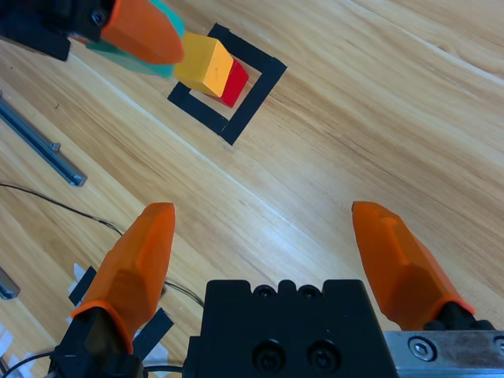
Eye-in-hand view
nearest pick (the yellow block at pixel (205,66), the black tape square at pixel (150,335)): the yellow block
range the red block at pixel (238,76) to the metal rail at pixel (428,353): 29.4 cm
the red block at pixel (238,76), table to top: 4.1 cm
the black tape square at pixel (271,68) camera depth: 33.1 cm
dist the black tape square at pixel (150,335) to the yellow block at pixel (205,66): 30.3 cm
